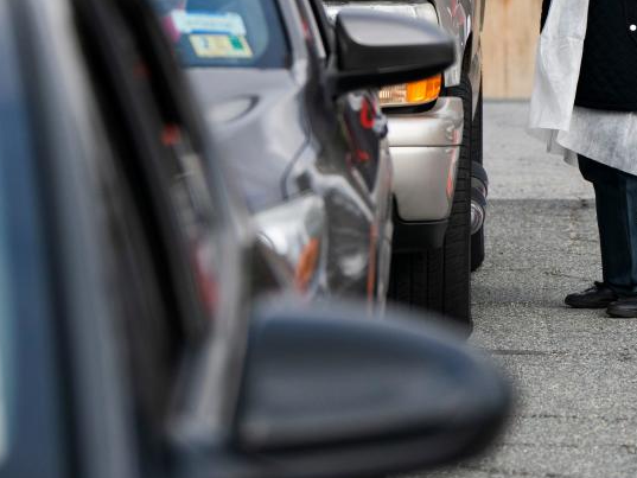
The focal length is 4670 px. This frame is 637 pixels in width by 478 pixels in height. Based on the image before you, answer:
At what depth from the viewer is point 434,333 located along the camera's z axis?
4.74 metres

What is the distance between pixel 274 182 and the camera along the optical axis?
811 cm

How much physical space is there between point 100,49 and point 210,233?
0.80m

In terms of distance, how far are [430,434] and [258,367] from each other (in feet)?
0.60

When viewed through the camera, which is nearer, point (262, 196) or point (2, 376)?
point (2, 376)

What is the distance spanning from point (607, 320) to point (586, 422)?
12.0 ft

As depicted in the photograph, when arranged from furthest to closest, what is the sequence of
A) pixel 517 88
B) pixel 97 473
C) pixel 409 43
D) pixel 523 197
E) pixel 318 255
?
pixel 517 88, pixel 523 197, pixel 409 43, pixel 318 255, pixel 97 473

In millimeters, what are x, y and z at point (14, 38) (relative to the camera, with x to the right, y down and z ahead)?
(-297, -196, 4566)

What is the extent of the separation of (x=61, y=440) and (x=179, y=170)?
5.14 feet

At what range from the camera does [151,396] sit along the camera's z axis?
432 cm

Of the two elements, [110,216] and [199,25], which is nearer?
[110,216]

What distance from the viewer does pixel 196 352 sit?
191 inches

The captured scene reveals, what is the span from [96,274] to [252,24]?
555 centimetres

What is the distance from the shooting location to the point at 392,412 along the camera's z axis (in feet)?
14.4

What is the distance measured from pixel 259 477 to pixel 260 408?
0.28ft

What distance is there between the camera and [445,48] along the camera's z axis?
9708 mm

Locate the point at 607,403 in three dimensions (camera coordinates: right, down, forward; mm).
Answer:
(866, 493, 13986)

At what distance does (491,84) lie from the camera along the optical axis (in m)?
45.8

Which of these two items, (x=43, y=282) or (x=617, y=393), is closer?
(x=43, y=282)

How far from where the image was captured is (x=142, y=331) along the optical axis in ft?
14.7

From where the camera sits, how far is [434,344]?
15.1ft

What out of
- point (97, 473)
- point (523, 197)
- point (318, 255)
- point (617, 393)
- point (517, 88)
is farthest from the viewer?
point (517, 88)

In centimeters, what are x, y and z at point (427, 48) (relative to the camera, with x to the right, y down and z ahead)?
(22, -39, 958)
